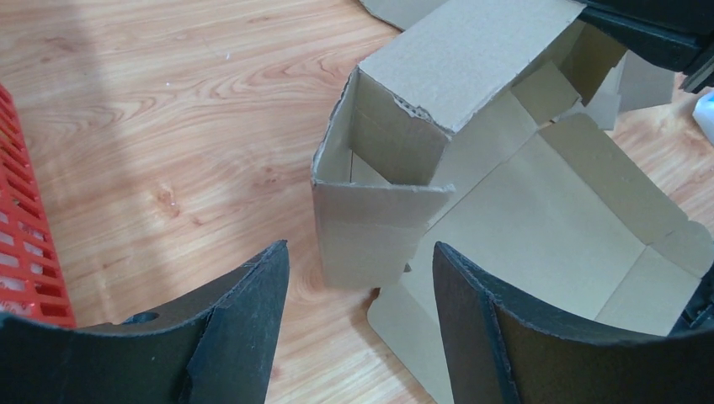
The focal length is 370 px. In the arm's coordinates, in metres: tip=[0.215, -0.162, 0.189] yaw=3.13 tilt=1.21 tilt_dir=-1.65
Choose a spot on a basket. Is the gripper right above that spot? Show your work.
Basket: pixel (33, 290)
Going straight down, the gripper lands at: (321, 287)
Offset right in the image ≈ -0.184 m
Offset up in the image ≈ -0.013 m
Image right, in the arm's axes = (cos(yaw), sin(yaw)) = (cos(3.13), sin(3.13)) = (-1.000, 0.012)
Image up, in the arm's axes = (-sin(yaw), cos(yaw)) = (-0.012, -1.000)
Move = offset right × image right + offset up × image up = -0.184 × (-1.000, 0.012) + (-0.013) × (-0.012, -1.000) = (0.184, 0.011) m
Target = tip + move = (0.215, -0.162) + (0.184, 0.011) = (0.399, -0.151) m
Distance to move = √(0.184² + 0.011²) = 0.184 m
Lined up (within 0.02 m)? 0.184 ≥ 0.02, so no
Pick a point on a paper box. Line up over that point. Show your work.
Paper box: pixel (556, 235)
Going straight down, the gripper lands at: (321, 287)
Offset right in the image ≈ 0.253 m
Offset up in the image ≈ 0.063 m
Image right, in the arm's axes = (cos(yaw), sin(yaw)) = (cos(3.13), sin(3.13)) = (-1.000, 0.012)
Image up, in the arm's axes = (-sin(yaw), cos(yaw)) = (-0.012, -1.000)
Move = offset right × image right + offset up × image up = 0.253 × (-1.000, 0.012) + 0.063 × (-0.012, -1.000) = (-0.254, -0.060) m
Target = tip + move = (0.215, -0.162) + (-0.254, -0.060) = (-0.039, -0.222) m
Distance to move = √((-0.254)² + (-0.060)²) = 0.261 m
Lined up to begin with (within 0.02 m)? 0.261 ≥ 0.02, so no
